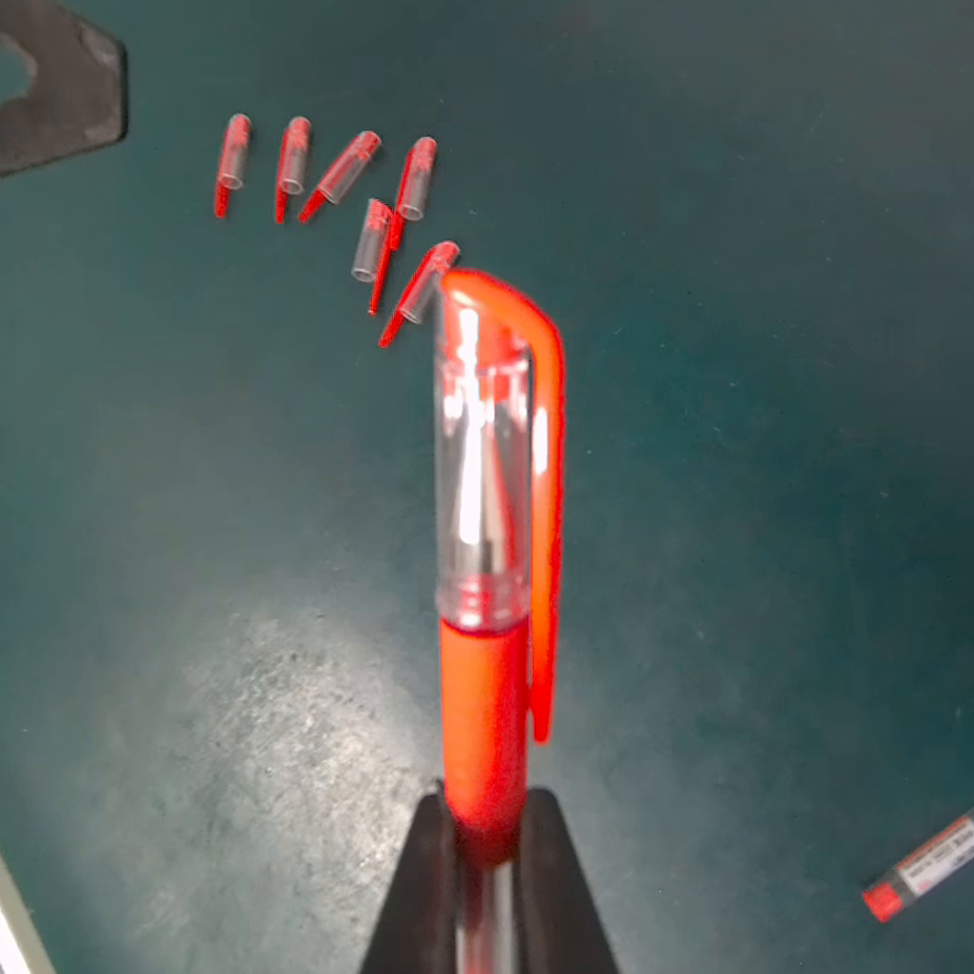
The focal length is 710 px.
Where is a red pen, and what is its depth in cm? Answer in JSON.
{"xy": [497, 338], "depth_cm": 7.8}
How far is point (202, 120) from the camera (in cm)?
38.6
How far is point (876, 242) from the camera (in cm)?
26.8
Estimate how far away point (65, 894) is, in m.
0.284
